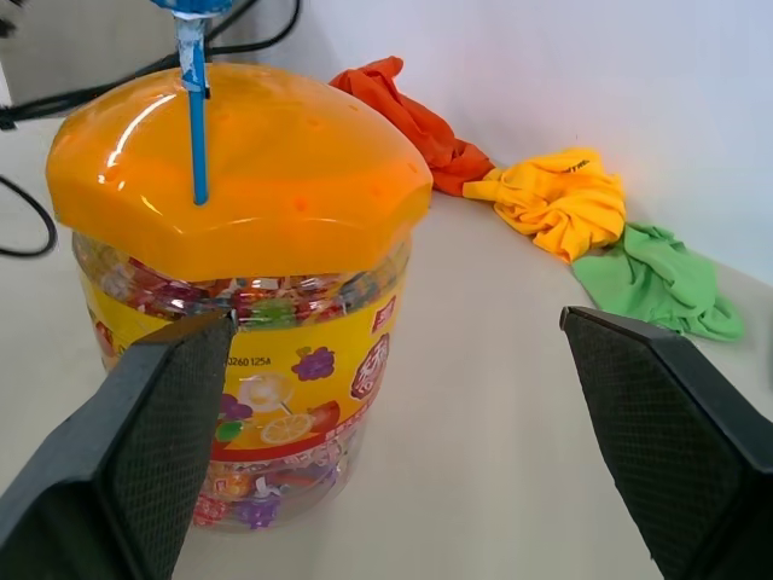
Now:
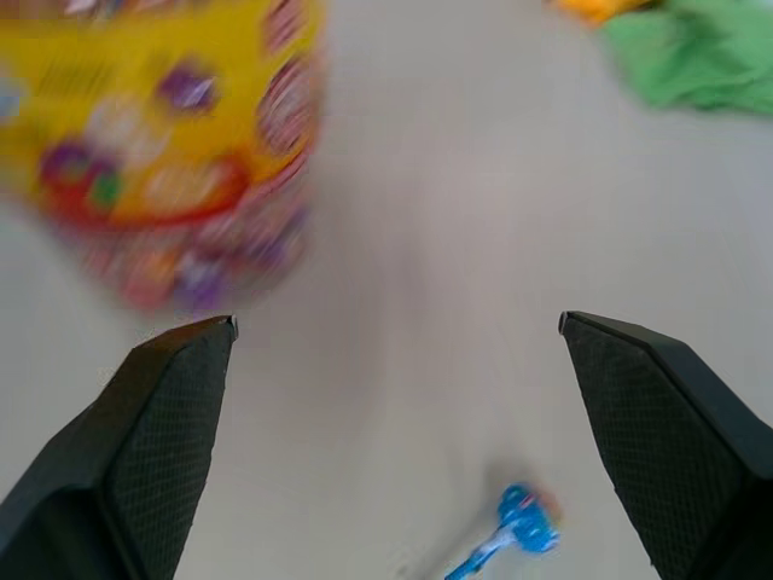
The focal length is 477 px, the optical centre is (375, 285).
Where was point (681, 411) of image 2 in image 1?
on the gripper
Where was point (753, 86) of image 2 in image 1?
[698, 319]
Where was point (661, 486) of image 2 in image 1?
on the gripper
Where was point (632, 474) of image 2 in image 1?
on the gripper
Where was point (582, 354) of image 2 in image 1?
on the gripper
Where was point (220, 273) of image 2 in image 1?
[282, 495]
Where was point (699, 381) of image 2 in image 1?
on the gripper
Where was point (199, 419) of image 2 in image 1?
on the gripper
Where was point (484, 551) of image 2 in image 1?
out of view
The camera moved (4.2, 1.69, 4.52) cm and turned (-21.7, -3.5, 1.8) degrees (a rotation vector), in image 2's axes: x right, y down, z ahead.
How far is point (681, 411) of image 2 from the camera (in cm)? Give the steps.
Match in image 1: it moves with the camera, so can't triangulate
Depth ~ 6.5 cm
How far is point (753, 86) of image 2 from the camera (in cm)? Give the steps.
Match in image 1: (698, 319)
Lens distortion: too large to triangulate
Depth ~ 41.6 cm
